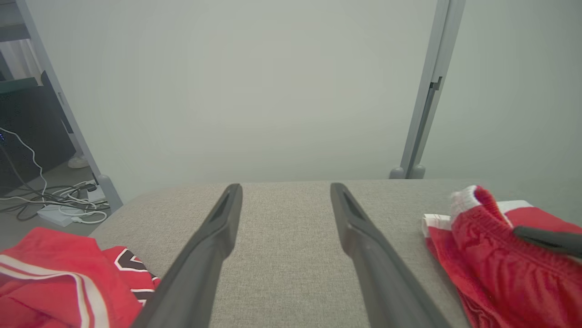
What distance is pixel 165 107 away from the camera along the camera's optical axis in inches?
24.16

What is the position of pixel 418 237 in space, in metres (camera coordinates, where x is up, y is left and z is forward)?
(-0.077, -0.154, 0.270)

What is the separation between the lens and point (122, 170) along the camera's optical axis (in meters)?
0.72

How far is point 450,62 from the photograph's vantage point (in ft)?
1.83

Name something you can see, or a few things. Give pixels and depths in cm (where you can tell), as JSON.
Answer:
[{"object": "garment", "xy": [495, 254]}, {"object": "grey post", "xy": [428, 90], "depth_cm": 59.8}]

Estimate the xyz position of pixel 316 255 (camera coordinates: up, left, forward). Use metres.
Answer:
(-0.092, -0.028, 0.253)

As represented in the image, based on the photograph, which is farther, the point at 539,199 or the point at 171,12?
the point at 171,12

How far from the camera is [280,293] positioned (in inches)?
8.51

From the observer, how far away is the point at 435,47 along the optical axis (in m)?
0.54

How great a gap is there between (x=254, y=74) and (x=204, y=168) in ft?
1.08

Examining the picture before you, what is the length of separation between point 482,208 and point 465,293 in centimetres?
7.9

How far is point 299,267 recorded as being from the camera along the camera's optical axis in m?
0.24

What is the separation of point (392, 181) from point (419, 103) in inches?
13.12

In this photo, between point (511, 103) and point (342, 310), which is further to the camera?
point (511, 103)

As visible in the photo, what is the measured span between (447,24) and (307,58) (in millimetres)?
344

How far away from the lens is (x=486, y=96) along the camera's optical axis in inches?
23.45

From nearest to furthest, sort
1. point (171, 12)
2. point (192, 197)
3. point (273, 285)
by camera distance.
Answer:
point (273, 285)
point (192, 197)
point (171, 12)

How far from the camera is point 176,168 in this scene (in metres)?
0.71
